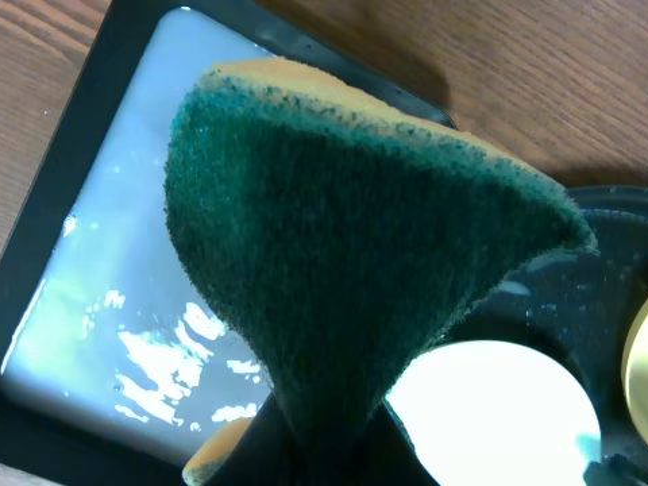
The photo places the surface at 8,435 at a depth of 24 centimeters.
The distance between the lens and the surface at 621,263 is 29 centimeters.
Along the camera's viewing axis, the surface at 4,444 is 24 centimeters out.
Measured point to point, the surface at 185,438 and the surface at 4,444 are 10 centimeters apart.
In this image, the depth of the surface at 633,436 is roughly 31 centimeters.
